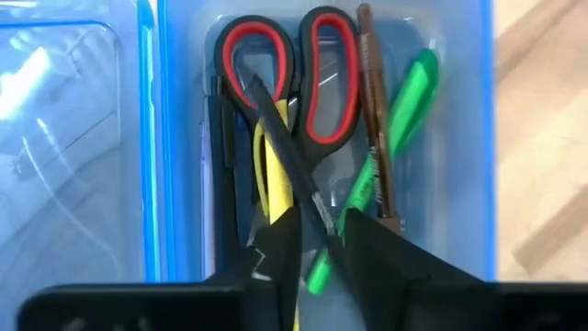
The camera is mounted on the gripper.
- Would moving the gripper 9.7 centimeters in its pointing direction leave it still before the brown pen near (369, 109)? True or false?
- false
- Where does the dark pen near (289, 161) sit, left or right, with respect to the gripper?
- left
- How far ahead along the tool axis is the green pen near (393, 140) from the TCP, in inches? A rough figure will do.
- approx. 2 inches
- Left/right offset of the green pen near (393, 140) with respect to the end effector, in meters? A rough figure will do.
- right 0.04 meters
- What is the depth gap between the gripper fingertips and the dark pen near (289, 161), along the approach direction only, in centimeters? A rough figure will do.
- approx. 3 centimeters
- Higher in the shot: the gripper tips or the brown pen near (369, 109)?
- the brown pen near (369, 109)
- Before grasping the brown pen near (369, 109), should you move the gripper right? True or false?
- true
